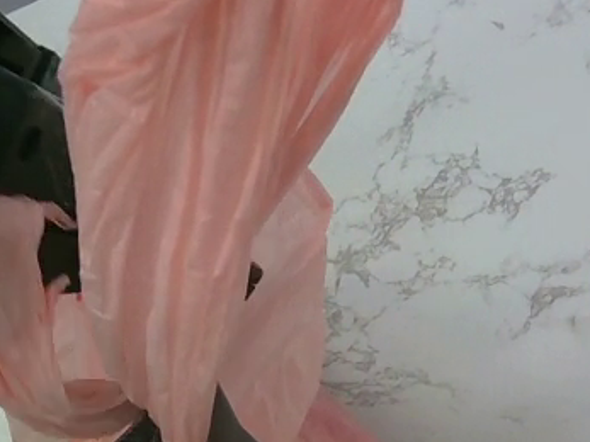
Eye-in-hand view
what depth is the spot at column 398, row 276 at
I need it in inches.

17.7 inches.

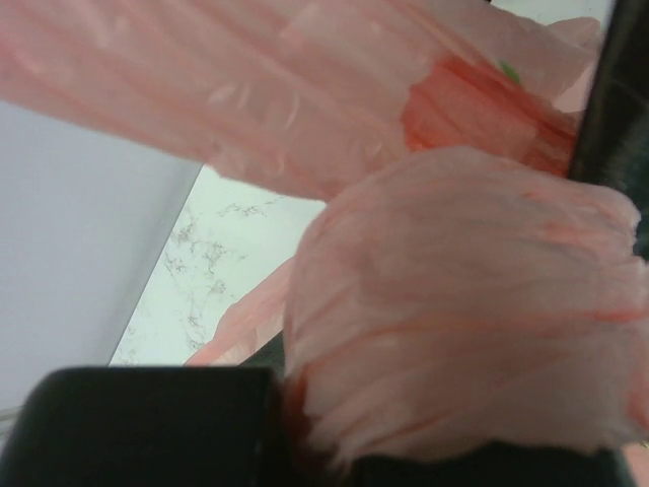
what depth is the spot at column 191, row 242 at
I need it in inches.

21.2 inches.

